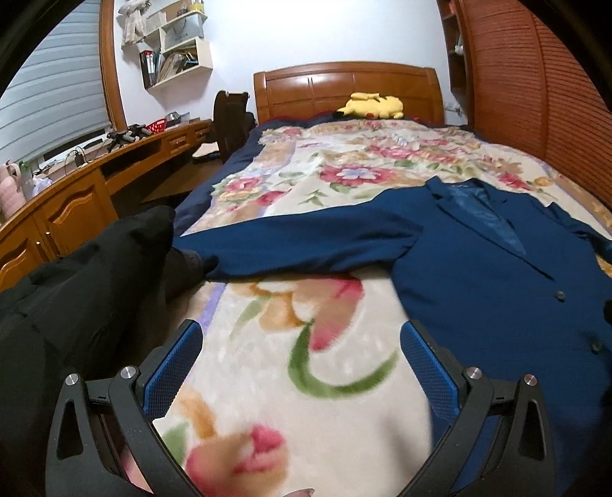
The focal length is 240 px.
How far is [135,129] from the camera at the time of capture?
990 mm

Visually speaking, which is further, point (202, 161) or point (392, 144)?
point (202, 161)

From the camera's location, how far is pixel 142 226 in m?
0.175

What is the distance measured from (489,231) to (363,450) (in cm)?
35.2

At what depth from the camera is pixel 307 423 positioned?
13.8 centimetres

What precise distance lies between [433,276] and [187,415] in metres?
0.266

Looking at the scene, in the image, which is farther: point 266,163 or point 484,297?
point 266,163

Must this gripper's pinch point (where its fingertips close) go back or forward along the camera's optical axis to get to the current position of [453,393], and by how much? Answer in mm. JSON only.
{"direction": "back", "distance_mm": 75}

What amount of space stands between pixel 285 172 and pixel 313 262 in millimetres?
460

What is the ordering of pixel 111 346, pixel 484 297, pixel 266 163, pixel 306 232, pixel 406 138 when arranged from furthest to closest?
pixel 406 138, pixel 266 163, pixel 306 232, pixel 484 297, pixel 111 346

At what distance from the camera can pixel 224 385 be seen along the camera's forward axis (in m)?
0.168

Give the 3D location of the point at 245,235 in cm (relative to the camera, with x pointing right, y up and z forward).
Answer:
(-7.7, 3.2, 32.6)

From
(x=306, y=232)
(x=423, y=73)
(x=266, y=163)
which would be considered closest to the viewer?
(x=306, y=232)

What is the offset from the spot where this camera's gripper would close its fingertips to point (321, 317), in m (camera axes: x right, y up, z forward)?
(0.020, -0.022, 0.090)

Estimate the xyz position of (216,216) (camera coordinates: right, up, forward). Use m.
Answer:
(-0.167, 0.083, 0.446)

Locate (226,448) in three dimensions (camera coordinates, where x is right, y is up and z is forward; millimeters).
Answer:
(-52, -135, 121)

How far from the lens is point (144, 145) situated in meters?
0.944

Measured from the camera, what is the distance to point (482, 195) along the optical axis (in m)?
0.369

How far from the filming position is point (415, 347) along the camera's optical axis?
9.0 centimetres

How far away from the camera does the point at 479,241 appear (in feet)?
0.789

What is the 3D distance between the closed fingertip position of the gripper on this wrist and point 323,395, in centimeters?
7.6

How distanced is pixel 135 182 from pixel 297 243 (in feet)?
3.644

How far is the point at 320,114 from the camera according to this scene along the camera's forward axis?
132.0cm

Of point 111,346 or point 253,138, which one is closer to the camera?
point 111,346

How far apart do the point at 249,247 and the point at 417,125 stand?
135.2 centimetres

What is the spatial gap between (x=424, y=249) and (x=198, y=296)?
27.4 cm

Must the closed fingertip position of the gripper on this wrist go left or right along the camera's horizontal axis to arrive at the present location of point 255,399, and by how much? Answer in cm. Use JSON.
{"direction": "left", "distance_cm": 3.5}
